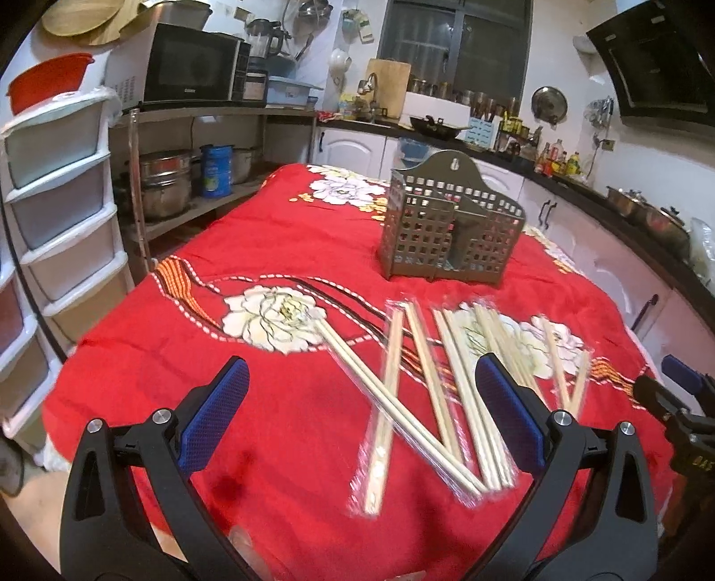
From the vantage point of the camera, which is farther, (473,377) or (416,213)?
(416,213)

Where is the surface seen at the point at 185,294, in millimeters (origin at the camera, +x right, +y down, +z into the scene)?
(-177, 9, 246)

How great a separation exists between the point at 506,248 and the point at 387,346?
0.733 ft

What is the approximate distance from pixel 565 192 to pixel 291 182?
987mm

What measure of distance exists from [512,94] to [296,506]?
7.760 ft

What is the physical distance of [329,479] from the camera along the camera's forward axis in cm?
13.3

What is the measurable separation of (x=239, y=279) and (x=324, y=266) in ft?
0.34

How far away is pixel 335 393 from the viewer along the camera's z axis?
0.19 meters

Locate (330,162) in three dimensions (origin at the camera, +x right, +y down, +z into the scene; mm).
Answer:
(-163, -743, 1540)

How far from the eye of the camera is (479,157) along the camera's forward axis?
1.30 metres

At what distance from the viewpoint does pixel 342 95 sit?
5.657ft

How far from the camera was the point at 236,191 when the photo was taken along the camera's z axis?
1015mm

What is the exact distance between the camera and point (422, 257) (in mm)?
330

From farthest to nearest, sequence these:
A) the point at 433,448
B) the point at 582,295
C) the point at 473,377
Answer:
the point at 582,295
the point at 473,377
the point at 433,448

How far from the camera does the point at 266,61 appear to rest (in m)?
0.85

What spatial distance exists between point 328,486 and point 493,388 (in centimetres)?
11.1

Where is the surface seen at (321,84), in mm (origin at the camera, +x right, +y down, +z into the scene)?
(-246, -1371, 1510)

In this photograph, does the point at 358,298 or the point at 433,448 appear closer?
the point at 433,448

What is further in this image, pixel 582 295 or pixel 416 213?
pixel 582 295

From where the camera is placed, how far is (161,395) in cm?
14.9

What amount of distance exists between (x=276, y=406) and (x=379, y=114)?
6.743 feet

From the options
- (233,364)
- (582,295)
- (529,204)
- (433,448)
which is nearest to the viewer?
(233,364)

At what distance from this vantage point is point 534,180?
3.692ft
